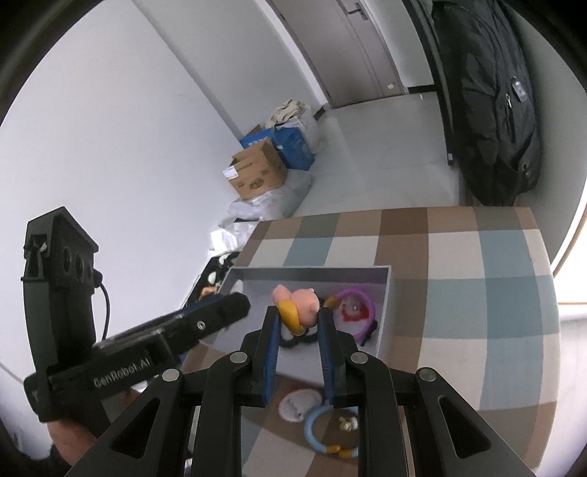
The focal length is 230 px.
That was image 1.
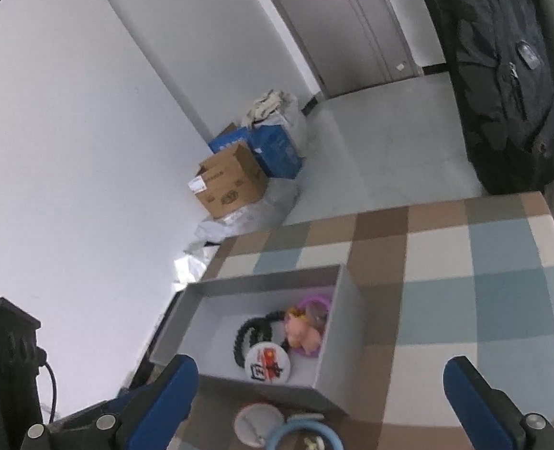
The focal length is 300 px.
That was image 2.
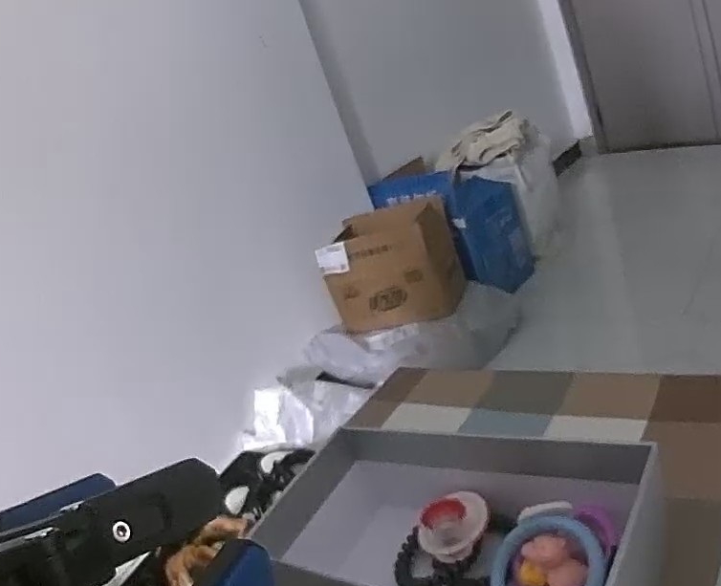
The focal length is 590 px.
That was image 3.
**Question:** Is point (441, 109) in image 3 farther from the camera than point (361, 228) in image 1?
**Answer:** Yep.

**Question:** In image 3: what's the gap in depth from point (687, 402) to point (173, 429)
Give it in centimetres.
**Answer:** 80.7cm.

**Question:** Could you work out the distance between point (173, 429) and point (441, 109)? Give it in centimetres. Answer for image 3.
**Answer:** 123.2cm.

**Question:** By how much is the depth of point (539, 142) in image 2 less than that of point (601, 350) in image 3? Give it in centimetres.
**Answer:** 86.2cm.

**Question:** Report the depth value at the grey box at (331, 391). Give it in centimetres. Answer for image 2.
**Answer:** 15.8cm.

